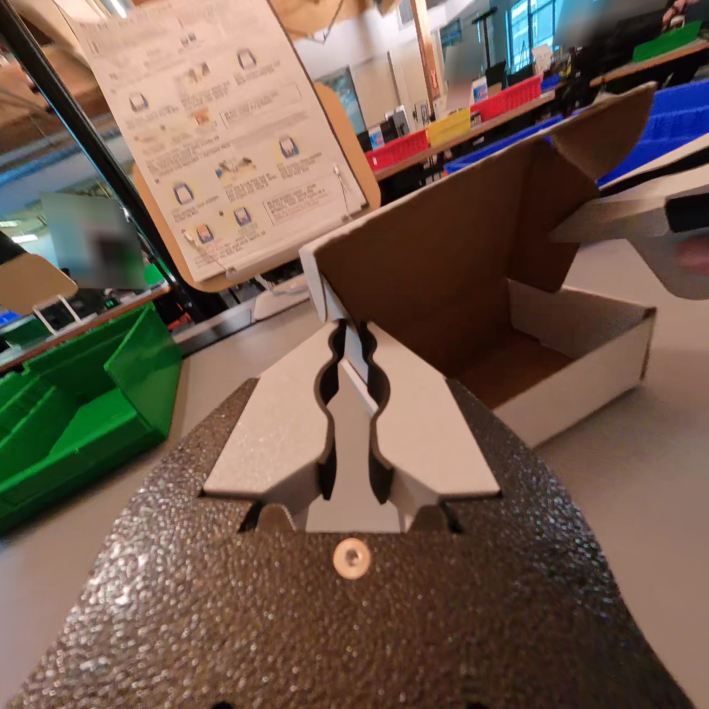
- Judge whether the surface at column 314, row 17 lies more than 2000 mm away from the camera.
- Yes.
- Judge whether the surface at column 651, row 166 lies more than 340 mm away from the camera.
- No.
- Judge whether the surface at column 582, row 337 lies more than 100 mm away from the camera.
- Yes.
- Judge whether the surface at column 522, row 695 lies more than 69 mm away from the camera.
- No.
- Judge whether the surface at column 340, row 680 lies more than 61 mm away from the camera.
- No.
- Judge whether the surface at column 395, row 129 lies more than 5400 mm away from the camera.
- No.
